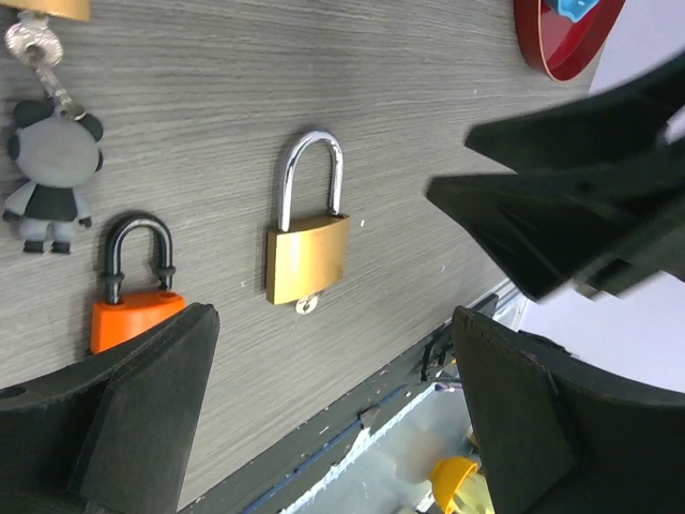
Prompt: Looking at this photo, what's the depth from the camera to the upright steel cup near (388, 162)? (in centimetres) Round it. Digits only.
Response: Upright steel cup not visible

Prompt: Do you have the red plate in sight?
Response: Yes

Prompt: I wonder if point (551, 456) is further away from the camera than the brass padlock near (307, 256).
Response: No

